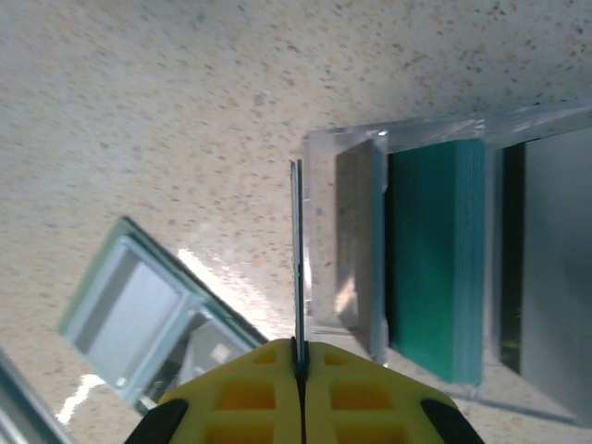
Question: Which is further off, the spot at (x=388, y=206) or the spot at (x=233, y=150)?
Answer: the spot at (x=233, y=150)

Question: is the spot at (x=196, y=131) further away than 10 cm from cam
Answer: yes

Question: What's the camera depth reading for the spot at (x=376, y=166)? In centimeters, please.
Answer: 13.5 cm

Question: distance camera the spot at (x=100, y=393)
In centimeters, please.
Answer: 25.9 cm

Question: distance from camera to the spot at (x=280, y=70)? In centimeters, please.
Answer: 20.1 cm

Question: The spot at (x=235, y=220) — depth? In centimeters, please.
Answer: 21.6 cm

